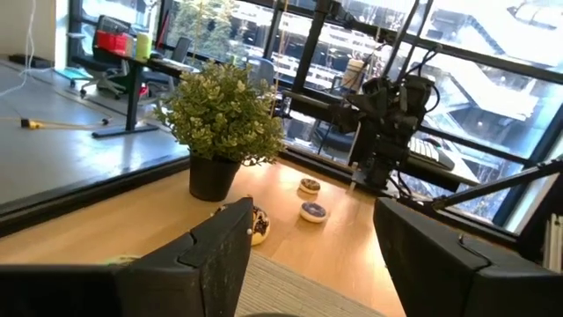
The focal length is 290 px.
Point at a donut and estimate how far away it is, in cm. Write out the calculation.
Position in the image: (313, 212)
Endpoints: (301, 206), (325, 218)
Apparent size = √((325 - 301)² + (218 - 206)²) = 27 px
Real size ≈ 4.8 cm
Distance from the camera = focal length · real size / apparent size = 290 · 4.8 / 27 = 51.6 cm
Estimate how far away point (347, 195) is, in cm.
68.7
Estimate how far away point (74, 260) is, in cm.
28.9
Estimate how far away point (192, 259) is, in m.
0.061
